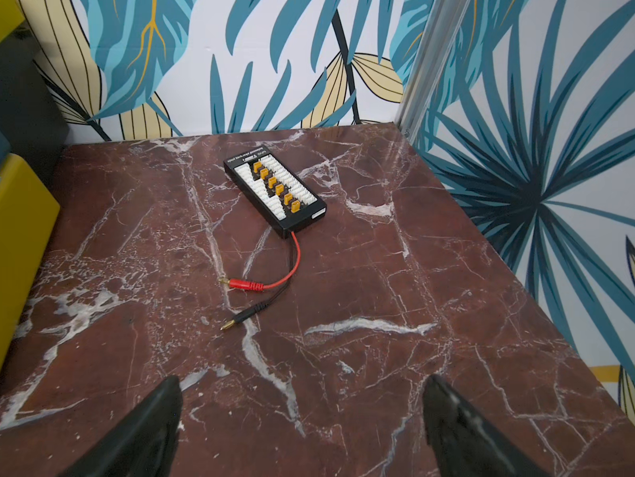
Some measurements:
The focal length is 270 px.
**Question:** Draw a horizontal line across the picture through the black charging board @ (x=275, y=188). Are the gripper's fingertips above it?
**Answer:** No.

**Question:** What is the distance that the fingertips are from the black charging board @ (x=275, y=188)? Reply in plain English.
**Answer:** Looks like 26.9 cm.

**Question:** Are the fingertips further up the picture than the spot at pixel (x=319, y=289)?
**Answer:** No.

